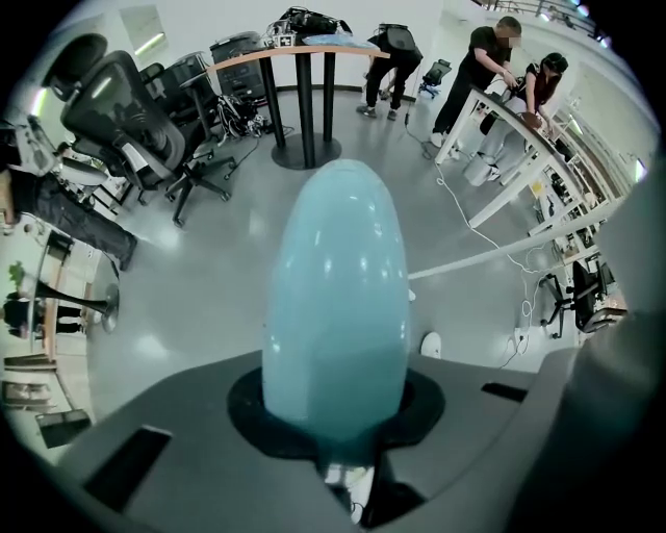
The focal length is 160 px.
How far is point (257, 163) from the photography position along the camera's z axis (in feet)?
3.58

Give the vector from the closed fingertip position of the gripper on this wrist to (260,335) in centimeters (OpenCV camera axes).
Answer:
(-36.4, 29.7, 58.9)

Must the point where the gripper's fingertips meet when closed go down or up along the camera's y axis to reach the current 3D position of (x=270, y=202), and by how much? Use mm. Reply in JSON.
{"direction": "up", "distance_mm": 468}

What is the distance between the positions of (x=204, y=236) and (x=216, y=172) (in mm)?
673

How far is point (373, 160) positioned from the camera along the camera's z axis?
114.1 centimetres

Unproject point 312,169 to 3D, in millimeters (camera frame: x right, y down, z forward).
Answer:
(-151, -728, 1078)

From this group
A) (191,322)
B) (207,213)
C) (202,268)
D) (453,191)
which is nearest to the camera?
(191,322)

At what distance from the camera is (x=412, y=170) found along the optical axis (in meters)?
1.14

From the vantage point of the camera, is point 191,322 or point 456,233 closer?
point 191,322

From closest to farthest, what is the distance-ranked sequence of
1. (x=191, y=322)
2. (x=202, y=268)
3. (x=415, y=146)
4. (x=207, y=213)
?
(x=191, y=322)
(x=202, y=268)
(x=207, y=213)
(x=415, y=146)

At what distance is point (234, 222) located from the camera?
0.90 m

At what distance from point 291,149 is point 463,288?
166.7 cm

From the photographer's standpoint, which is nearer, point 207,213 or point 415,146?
point 207,213

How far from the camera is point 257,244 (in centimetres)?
85.9

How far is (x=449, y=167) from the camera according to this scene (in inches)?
48.11

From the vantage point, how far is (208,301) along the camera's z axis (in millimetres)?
736

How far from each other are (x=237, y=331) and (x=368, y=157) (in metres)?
1.54

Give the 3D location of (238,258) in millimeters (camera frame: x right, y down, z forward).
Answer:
(-539, -36, 825)

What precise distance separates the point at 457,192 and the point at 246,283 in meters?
1.76

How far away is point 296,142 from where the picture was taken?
3.894 feet

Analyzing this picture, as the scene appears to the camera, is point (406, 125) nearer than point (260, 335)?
No

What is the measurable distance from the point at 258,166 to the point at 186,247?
32.45 inches

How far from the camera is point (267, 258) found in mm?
831

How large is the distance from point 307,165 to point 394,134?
111.8 centimetres

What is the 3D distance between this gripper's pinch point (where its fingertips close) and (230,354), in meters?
0.86

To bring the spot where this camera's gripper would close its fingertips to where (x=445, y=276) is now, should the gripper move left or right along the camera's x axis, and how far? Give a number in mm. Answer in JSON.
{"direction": "right", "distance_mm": 679}

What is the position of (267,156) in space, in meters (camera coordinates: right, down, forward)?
(-0.549, -0.922, 1.124)
